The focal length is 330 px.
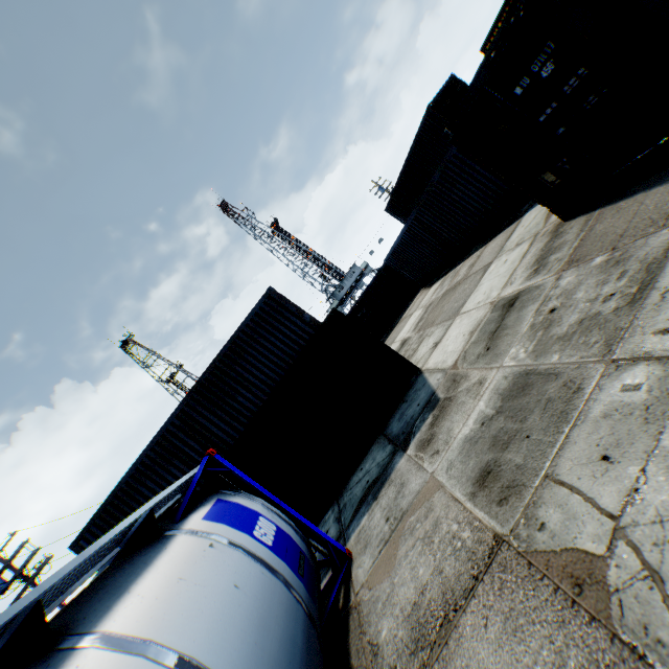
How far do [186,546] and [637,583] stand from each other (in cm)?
386

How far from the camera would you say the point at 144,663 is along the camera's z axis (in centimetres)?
222

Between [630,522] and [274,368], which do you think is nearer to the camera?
[630,522]

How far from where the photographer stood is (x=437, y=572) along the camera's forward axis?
3.57m

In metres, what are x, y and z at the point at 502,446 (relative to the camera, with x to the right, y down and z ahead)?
(1.98, 1.32, 3.94)

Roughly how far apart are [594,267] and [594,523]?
143 inches

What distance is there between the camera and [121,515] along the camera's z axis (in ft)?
41.2

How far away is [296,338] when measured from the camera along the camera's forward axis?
13734 millimetres

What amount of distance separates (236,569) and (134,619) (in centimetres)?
116

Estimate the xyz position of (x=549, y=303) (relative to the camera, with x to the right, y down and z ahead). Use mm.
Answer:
(3296, -473, 5133)

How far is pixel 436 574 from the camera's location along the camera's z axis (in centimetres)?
356

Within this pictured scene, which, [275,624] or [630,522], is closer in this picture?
[630,522]

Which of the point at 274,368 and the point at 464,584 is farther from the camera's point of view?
the point at 274,368

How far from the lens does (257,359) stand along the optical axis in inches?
534

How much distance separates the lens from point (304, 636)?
11.4 feet

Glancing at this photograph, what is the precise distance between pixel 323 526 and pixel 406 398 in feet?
12.2

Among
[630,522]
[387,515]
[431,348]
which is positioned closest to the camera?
[630,522]

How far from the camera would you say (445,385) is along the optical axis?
22.4ft

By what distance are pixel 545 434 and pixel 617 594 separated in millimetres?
1575

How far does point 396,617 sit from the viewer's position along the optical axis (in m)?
3.69

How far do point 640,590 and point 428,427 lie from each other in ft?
14.2

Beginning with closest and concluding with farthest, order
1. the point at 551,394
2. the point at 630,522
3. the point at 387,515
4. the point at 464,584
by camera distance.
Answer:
the point at 630,522 → the point at 464,584 → the point at 551,394 → the point at 387,515

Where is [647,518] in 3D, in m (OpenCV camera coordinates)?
(2.01, 1.19, 2.15)
